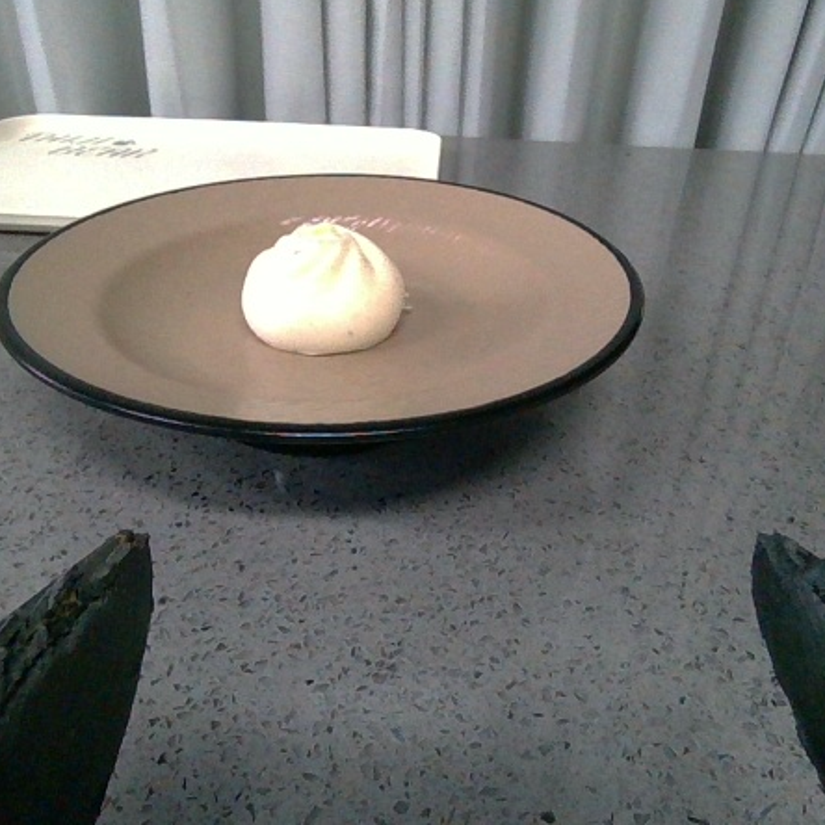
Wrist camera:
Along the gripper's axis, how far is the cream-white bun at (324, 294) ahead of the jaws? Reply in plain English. The fingertips would draw even with the cream-white bun at (324, 294) after a forward move of 15.4cm.
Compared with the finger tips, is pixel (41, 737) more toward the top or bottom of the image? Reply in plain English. Pixel (41, 737) is nearer the bottom of the image than the finger tips.
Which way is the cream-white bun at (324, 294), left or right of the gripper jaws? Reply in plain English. With respect to the fingers, the cream-white bun at (324, 294) is located on the left.
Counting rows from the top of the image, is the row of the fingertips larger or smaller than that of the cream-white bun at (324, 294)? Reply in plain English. The row number is larger for the fingertips.
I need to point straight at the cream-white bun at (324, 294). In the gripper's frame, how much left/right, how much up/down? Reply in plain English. To center the cream-white bun at (324, 294) on the tool axis, the gripper moves 2.6cm left and 2.7cm down.
